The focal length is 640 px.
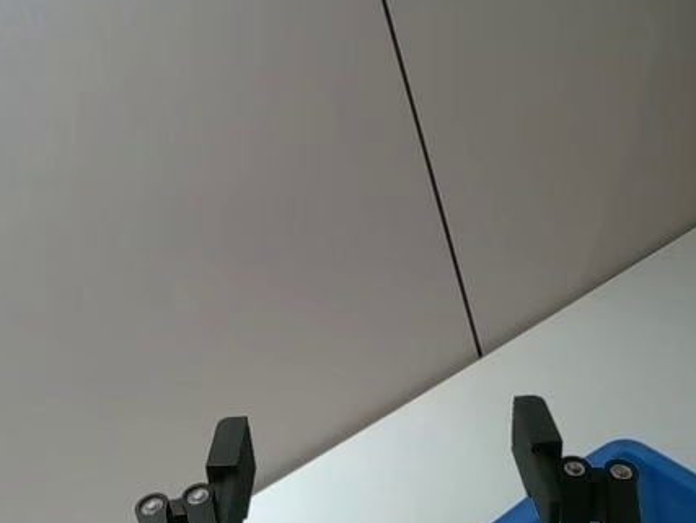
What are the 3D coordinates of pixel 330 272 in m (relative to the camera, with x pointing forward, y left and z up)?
(0.531, 0.015, -0.009)

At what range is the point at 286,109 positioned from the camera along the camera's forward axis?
48.6 cm

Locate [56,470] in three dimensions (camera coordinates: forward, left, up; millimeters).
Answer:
(463, 204, -145)

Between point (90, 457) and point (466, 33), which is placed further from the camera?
point (466, 33)

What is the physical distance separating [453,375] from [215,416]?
222mm

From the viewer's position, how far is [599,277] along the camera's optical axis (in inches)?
26.85

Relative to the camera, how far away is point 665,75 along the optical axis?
26.04 inches

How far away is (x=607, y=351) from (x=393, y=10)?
349 mm

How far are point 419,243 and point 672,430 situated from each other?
0.790 ft

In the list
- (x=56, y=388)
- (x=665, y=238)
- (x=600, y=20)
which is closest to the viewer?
(x=56, y=388)

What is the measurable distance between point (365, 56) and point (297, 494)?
35.1cm

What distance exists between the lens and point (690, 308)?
1.936 ft

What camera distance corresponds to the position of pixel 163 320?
476 millimetres

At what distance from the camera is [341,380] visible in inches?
21.93

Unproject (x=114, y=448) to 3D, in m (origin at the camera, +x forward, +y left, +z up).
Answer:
(0.479, 0.169, -0.135)

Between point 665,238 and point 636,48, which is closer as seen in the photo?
point 636,48

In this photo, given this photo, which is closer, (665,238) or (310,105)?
(310,105)

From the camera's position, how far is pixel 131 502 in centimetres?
49.3

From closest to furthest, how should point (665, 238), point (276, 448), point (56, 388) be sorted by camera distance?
1. point (56, 388)
2. point (276, 448)
3. point (665, 238)

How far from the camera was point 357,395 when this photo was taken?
0.568 meters

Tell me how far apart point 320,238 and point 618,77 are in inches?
14.11

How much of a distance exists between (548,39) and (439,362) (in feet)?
1.044

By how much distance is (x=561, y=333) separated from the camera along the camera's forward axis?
615 millimetres
